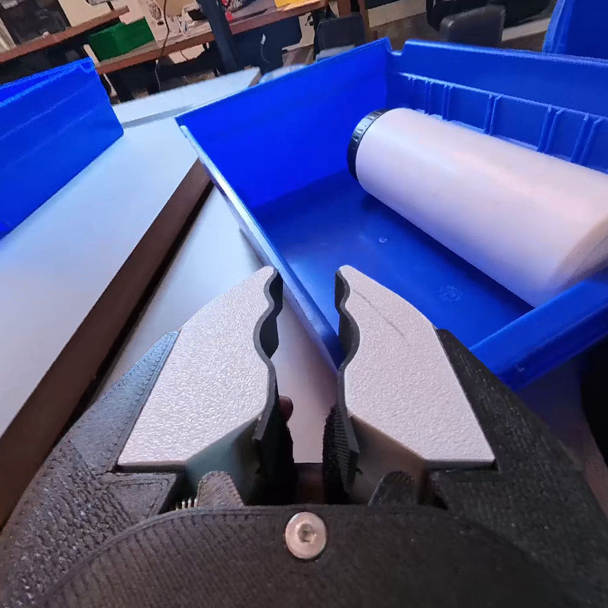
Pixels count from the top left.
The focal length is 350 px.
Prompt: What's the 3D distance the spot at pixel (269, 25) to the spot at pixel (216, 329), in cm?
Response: roughly 188.2 centimetres

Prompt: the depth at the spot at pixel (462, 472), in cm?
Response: roughly 6.2 centimetres

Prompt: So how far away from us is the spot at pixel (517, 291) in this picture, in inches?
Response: roughly 7.3 inches

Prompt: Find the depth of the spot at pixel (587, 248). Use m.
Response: roughly 0.148 metres

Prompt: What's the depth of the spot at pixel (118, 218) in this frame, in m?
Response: roughly 0.352 metres

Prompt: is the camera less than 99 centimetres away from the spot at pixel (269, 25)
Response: nope

